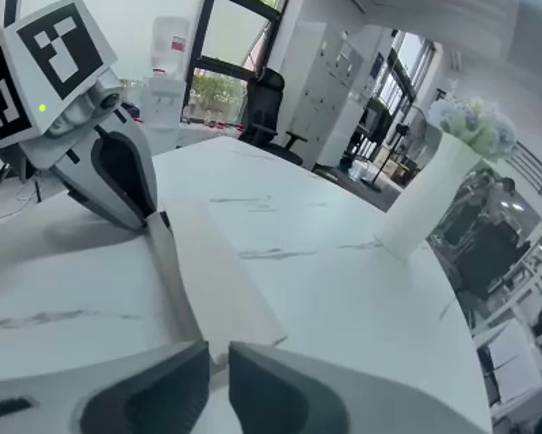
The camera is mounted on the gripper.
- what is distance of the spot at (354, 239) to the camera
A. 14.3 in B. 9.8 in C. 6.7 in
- A
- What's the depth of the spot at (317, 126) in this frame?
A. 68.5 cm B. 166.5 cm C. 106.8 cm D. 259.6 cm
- D
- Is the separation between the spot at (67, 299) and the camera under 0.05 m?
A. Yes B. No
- B
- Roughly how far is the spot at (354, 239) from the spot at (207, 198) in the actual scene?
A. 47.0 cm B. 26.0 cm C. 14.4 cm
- B
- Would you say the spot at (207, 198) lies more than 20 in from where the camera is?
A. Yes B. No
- B
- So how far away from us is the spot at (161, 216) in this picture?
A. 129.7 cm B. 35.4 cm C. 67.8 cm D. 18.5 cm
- D
